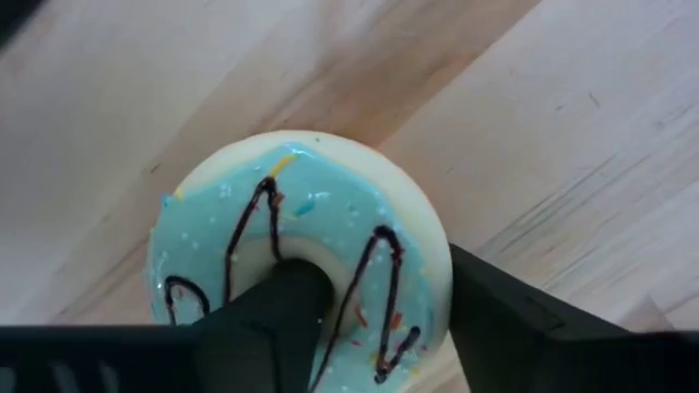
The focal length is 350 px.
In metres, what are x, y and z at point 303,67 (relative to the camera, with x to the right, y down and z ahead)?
(-0.014, -0.037, 0.097)

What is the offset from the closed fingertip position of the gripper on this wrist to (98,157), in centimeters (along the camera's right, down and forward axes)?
(-9.0, -3.3, 0.1)

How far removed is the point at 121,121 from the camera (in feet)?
0.350

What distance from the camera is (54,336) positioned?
1.37 inches

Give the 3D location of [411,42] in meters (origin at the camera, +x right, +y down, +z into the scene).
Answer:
(0.016, -0.042, 0.093)

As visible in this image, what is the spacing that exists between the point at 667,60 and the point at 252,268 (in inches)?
4.58

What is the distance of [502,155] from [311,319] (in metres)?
0.068

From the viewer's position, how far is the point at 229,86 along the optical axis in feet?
0.330

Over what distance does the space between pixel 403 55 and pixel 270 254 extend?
62 millimetres

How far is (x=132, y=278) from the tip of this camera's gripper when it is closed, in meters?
0.089

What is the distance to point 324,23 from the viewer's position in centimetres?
9.3

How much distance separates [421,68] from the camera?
95mm

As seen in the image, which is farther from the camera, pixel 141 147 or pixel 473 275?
pixel 141 147

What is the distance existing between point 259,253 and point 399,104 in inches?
2.15

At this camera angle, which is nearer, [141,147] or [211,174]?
[211,174]

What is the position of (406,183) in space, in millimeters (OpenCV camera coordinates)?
(13, -4, 85)

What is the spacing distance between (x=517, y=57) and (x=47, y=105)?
13.7 centimetres

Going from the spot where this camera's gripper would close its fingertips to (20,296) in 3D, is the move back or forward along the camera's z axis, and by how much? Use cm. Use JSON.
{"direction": "forward", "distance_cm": 2.0}

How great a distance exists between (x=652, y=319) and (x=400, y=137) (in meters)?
0.099

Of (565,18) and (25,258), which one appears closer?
(565,18)

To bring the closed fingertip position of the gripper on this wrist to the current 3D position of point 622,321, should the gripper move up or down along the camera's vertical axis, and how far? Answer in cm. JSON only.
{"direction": "down", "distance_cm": 2.0}

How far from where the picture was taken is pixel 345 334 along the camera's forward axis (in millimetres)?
87

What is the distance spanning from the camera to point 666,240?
4.04 inches

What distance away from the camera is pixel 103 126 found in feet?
0.352

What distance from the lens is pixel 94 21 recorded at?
0.099 meters
